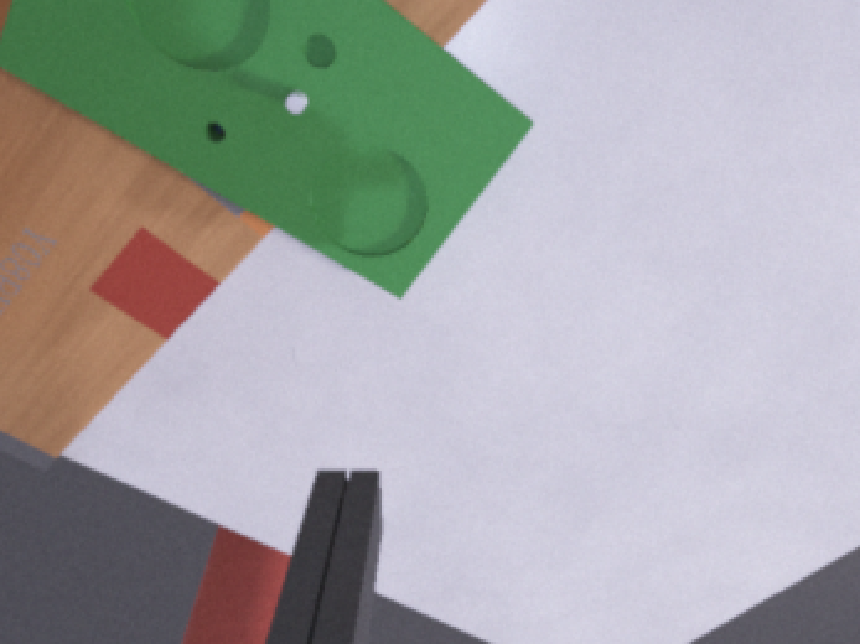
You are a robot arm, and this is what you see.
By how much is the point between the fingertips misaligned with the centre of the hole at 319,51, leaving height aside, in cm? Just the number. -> 6.1
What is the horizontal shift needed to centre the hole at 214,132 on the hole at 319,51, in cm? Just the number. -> 4.2
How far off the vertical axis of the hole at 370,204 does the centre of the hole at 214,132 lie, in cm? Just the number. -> 5.3
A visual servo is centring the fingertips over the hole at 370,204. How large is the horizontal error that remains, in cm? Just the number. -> 1.3
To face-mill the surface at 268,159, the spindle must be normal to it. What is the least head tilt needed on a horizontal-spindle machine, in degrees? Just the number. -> 90
